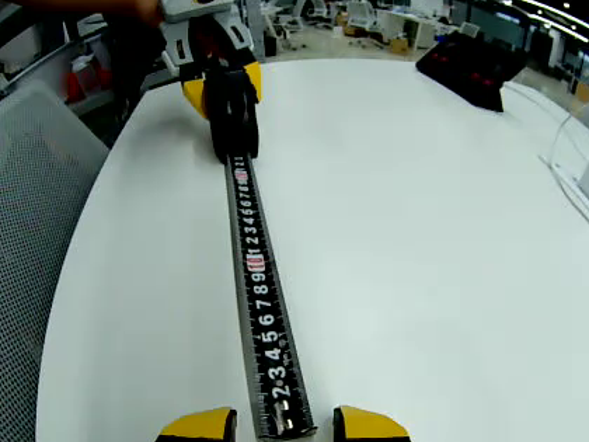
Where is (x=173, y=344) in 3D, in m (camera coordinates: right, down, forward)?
(-0.070, 0.069, 0.149)

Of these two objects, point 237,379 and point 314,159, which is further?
point 314,159

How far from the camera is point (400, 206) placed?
225 millimetres

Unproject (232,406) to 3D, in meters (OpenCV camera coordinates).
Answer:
(-0.031, 0.091, 0.125)

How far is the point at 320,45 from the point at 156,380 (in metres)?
3.97

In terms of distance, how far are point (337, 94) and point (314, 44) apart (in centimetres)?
370.8

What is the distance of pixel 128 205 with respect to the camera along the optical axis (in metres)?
0.24

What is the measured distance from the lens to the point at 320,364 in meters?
0.14

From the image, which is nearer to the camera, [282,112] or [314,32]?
[282,112]

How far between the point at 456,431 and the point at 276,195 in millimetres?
205

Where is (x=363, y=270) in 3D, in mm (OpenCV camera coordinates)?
(44, 31, 183)

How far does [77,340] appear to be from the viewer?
147 mm

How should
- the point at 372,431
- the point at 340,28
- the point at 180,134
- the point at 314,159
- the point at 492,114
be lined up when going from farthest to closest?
the point at 340,28 > the point at 492,114 > the point at 180,134 > the point at 314,159 > the point at 372,431

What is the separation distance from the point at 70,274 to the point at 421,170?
12.56 inches

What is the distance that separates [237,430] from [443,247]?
178 millimetres

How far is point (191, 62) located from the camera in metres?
0.29

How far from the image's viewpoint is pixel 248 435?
0.374 feet

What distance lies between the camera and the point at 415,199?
0.758 ft

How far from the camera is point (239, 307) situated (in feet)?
0.54

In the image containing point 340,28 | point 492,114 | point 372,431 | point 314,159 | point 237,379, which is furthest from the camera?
point 340,28

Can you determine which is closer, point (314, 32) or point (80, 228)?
point (80, 228)

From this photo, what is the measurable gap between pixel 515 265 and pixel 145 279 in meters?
0.27

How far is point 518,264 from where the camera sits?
18.2 cm
